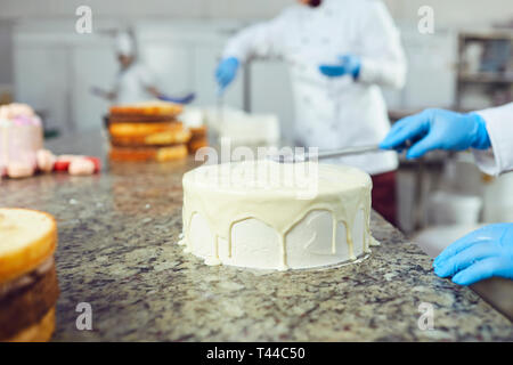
What distance separates the metal spatula at [324, 154] from the blue latex glove at [438, 132]?
roughly 17.5 centimetres
Please tell me whether the blue latex glove at [438, 132] or the white frosted cake at [276, 213] is farther from the camera.
the blue latex glove
Tell me how long the white frosted cake at [276, 213] is, end to end.
roughly 22.3 centimetres
How far into the scene is the metal spatula, counting from the camera?
roughly 106.9 centimetres
